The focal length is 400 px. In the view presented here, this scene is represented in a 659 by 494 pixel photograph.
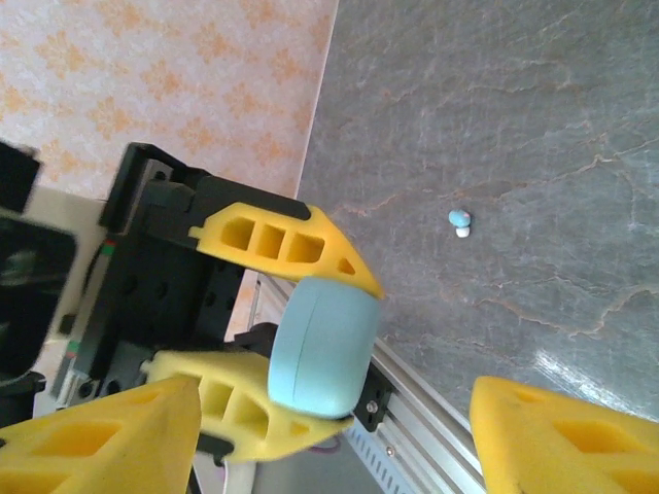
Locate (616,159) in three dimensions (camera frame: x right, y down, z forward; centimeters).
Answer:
(19.4, -5.8, 27.4)

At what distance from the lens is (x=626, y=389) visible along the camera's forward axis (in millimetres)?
261

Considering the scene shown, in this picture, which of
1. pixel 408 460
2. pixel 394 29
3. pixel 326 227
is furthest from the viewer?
pixel 394 29

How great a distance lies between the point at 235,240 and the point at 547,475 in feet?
0.354

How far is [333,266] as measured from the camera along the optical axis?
0.429 ft

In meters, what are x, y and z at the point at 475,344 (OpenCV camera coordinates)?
(0.128, 0.091, 0.362)

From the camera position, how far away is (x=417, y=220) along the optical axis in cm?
43.4

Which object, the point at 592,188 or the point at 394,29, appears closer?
the point at 592,188

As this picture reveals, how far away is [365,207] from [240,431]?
414 mm

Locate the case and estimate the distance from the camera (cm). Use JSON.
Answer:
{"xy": [324, 345], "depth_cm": 10.8}

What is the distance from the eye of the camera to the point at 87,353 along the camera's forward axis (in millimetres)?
130

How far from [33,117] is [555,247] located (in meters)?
0.646

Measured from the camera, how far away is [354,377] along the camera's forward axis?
10.9 centimetres

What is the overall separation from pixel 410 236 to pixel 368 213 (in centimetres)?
8.4

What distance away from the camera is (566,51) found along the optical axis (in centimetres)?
30.6

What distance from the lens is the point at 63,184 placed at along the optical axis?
0.583 meters

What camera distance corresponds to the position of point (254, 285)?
2.634ft
